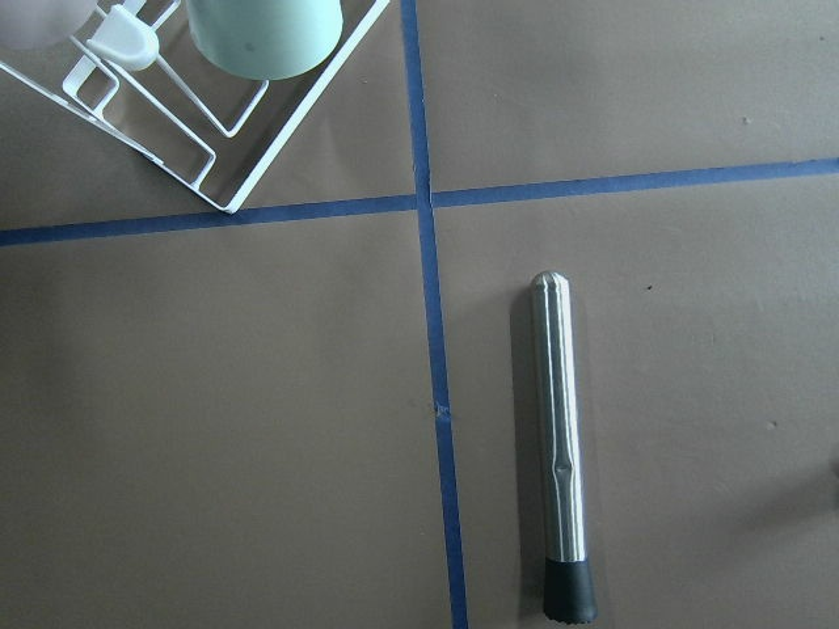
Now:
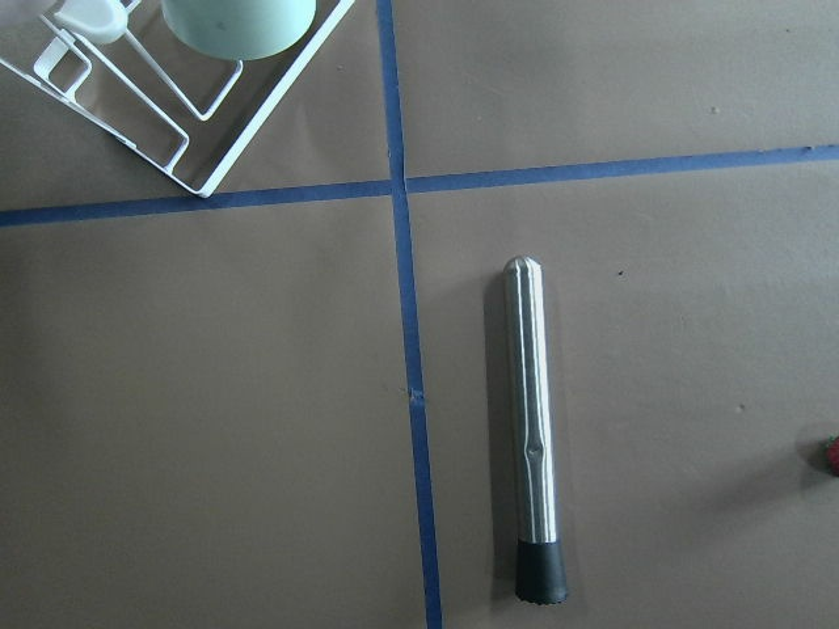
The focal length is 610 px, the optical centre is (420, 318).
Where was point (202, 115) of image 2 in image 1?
[228, 132]
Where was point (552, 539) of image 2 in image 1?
[581, 557]
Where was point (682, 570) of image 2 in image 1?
[713, 589]
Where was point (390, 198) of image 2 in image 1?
[415, 213]
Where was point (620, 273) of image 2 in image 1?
[649, 287]
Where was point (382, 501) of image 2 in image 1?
[408, 517]
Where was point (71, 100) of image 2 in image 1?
[99, 118]
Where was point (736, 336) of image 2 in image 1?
[768, 351]
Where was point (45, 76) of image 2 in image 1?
[73, 94]
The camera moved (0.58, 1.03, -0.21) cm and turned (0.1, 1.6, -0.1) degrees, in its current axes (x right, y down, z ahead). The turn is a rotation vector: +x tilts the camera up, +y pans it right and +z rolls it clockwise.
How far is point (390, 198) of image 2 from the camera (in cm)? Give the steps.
In image 1: (415, 213)
Lens distortion: small
With the camera's turn undone = (415, 213) rotated by (-0.1, -1.6, 0.1) degrees = (398, 214)
Parallax in y = 214 - 198 = 16 px
Pixels from centre = 214 - 318 = -104 px
Depth = (focal length * move down - pixels from centre * move ahead) / parallax = (610 * 1.03 - (-104) * (-0.21)) / 16 = (628.3 - 21.84) / 16 = 606.46 / 16 = 37.9 cm
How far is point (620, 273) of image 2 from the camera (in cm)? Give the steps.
In image 1: (649, 287)
Lens distortion: small
With the camera's turn undone = (649, 287) rotated by (-0.1, -1.6, 0.1) degrees = (630, 289)
Parallax in y = 289 - 273 = 16 px
Pixels from centre = 289 - 318 = -29 px
Depth = (focal length * move down - pixels from centre * move ahead) / parallax = (610 * 1.03 - (-29) * (-0.21)) / 16 = (628.3 - 6.09) / 16 = 622.21 / 16 = 38.9 cm
